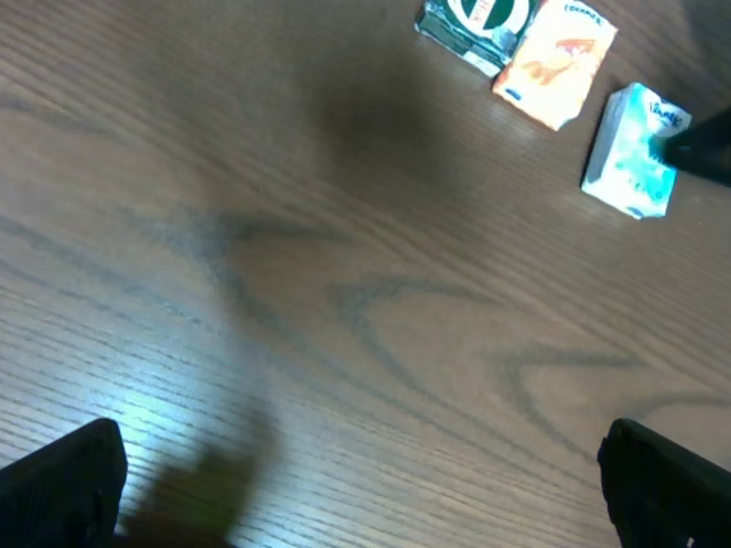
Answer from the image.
What's the range from the camera to the spot at (x=52, y=398)? Measure in millimetres. Answer: Approximately 241 mm
Between the spot at (x=280, y=75) and the spot at (x=603, y=376), what's the distance? Measure in millimetres. Answer: Approximately 280 mm
What's the distance to the spot at (x=280, y=75) from the camera position? Measure in millimetres. Answer: Approximately 283 mm
Which object lies further away from the lens, the spot at (x=188, y=384) or the spot at (x=705, y=288)? Answer: The spot at (x=705, y=288)
distance from the spot at (x=52, y=398) to the spot at (x=133, y=283)? Measure in millimetres. Answer: Approximately 68 mm
Depth estimate for the spot at (x=657, y=314), please. Measure in millimetres. Answer: Approximately 344 mm
Please tell me the depth of the spot at (x=133, y=283) as seen from the camera. Measure in millimetres. Answer: Approximately 255 mm
